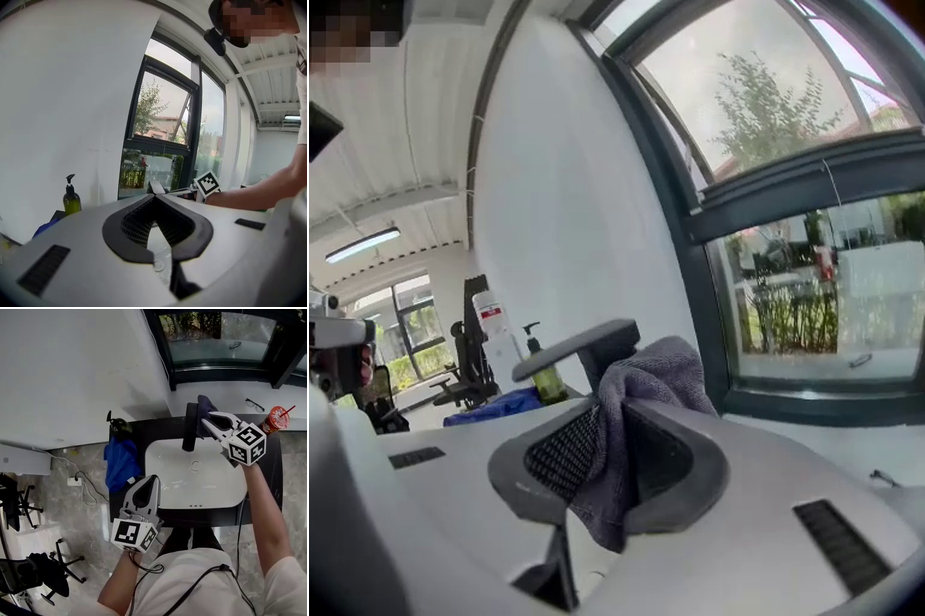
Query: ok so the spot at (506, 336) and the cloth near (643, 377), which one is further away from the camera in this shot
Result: the spot at (506, 336)
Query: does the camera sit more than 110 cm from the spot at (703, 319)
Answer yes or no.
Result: no
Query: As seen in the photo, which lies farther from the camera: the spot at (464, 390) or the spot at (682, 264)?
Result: the spot at (464, 390)
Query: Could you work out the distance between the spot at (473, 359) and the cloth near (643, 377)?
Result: 243.5 cm
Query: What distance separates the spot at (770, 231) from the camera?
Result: 39.8 cm
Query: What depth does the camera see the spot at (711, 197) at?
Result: 39.0 cm
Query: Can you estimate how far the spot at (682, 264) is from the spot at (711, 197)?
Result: 18.7 cm
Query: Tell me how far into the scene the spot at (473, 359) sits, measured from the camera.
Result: 175.1 cm
